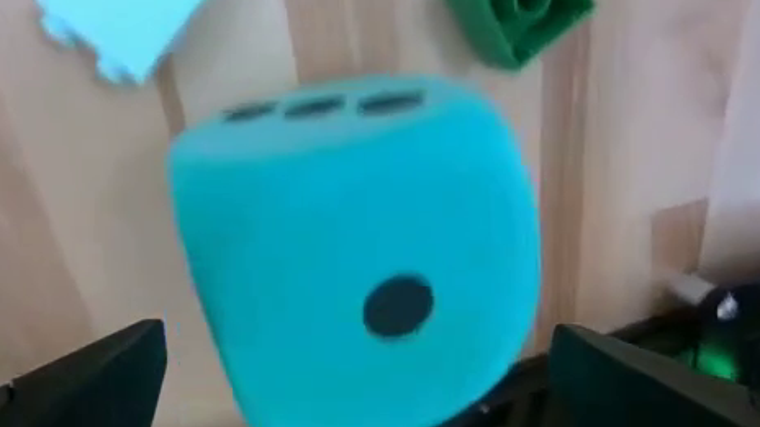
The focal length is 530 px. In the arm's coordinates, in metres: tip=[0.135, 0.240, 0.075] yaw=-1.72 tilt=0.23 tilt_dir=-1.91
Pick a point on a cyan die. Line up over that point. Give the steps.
Cyan die: at (351, 259)
Spot straight below the gripper: (352, 324)
Error right in the image ≈ 0.000 m
Error up in the image ≈ 0.015 m
Image right, in the arm's axes = (cos(yaw), sin(yaw)) = (cos(-1.72), sin(-1.72)) = (-0.149, -0.989)
Image up, in the arm's axes = (-sin(yaw), cos(yaw)) = (0.989, -0.149)
Move = error right · image right + error up · image up = 0.000 · (-0.149, -0.989) + 0.015 · (0.989, -0.149) = (0.015, -0.002) m
Goal = tip + move = (0.135, 0.240) + (0.015, -0.002) = (0.150, 0.238) m
Length of the move = √(0.015² + (-0.002)²) = 0.015 m
Lined up before the move (within 0.02 m)? 0.015 < 0.02, so yes
